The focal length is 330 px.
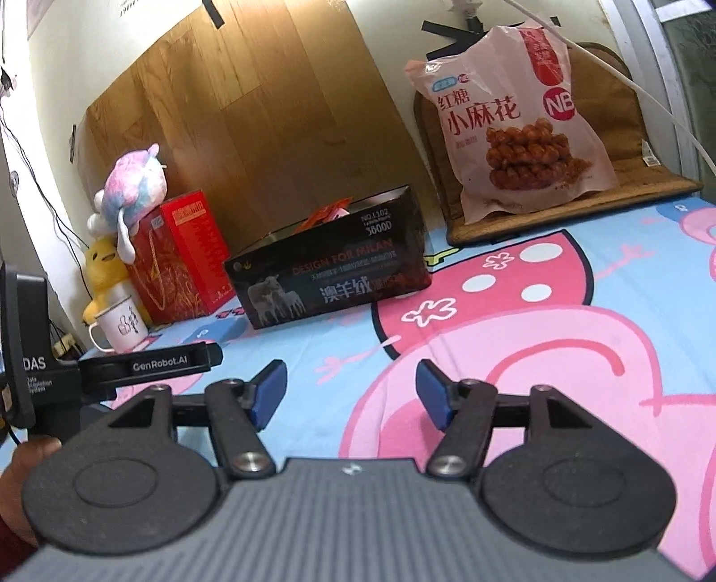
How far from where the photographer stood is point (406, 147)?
17.86 inches

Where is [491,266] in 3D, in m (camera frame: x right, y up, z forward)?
(0.126, 0.018, 0.276)

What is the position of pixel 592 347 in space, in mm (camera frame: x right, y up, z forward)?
(129, -32, 140)

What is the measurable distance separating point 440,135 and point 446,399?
42.4 centimetres

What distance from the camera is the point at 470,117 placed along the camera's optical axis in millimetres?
345

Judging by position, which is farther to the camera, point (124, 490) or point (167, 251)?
point (167, 251)

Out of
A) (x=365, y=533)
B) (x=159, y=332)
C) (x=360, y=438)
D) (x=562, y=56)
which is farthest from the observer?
(x=159, y=332)

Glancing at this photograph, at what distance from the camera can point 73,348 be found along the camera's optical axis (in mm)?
663

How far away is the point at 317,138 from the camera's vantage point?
1.524ft

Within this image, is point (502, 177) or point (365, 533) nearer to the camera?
point (365, 533)

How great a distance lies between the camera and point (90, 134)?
21.72 inches

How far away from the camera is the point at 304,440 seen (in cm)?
17.3

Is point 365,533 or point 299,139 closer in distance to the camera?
point 365,533

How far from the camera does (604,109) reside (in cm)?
33.5

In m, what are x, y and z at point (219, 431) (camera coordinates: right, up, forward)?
(-0.029, -0.033, 0.067)

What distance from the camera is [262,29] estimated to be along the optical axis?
402mm

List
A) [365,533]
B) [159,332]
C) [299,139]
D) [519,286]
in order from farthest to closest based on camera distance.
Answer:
[159,332]
[299,139]
[519,286]
[365,533]

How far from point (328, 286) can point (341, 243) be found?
0.149 feet

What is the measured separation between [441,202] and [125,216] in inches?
20.59

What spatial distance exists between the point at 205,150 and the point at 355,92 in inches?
11.32

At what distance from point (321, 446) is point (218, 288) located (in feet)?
1.396

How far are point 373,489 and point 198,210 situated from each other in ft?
1.818

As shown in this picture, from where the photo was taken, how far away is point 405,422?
0.522 feet
